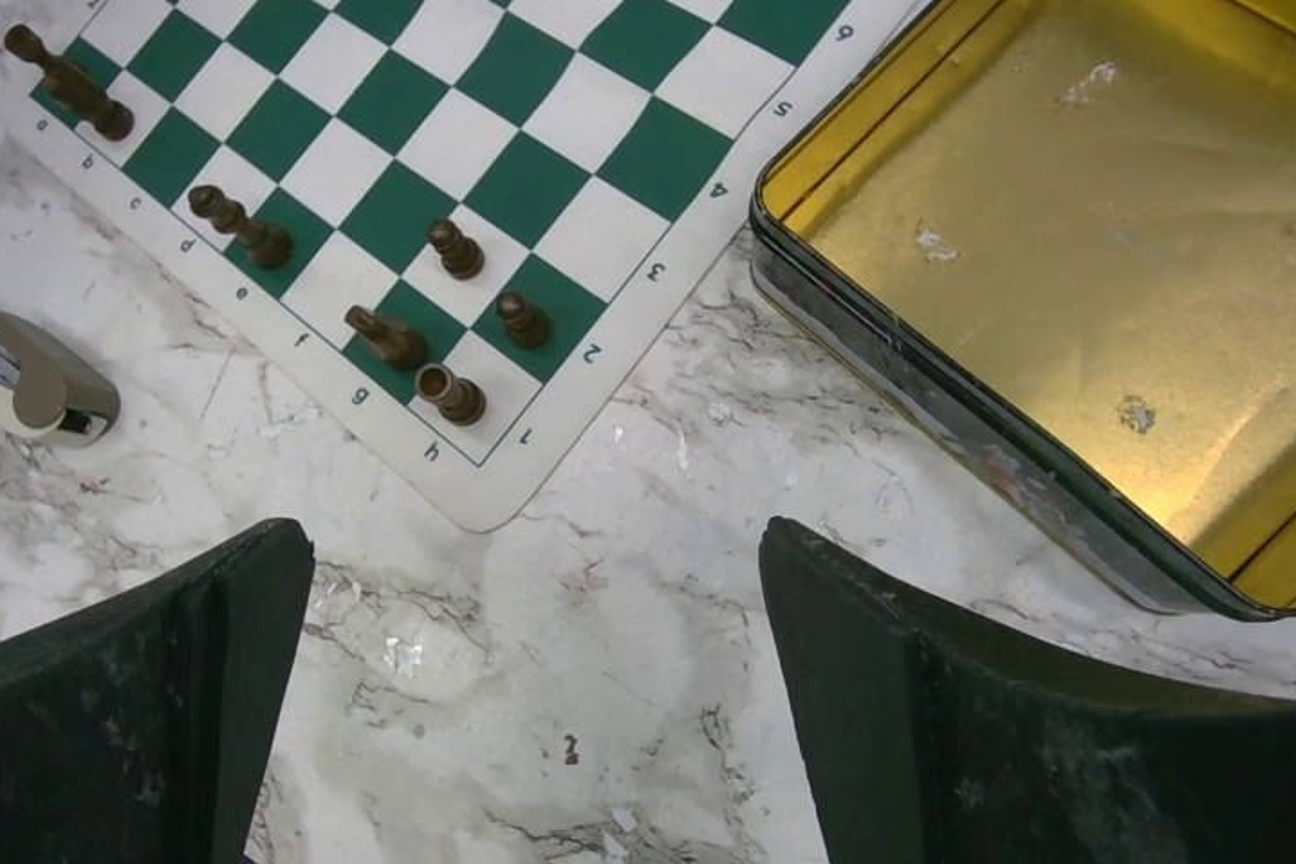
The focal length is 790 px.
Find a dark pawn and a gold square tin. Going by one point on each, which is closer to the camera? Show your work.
Dark pawn: at (264, 238), depth ≈ 30.5 cm
Gold square tin: at (1046, 193), depth ≈ 25.2 cm
Depths: 25.2 < 30.5
Closer: gold square tin
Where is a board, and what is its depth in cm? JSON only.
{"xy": [573, 125], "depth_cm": 29.9}
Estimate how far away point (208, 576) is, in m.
0.111
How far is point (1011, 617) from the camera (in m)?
0.234
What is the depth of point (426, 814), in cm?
26.2
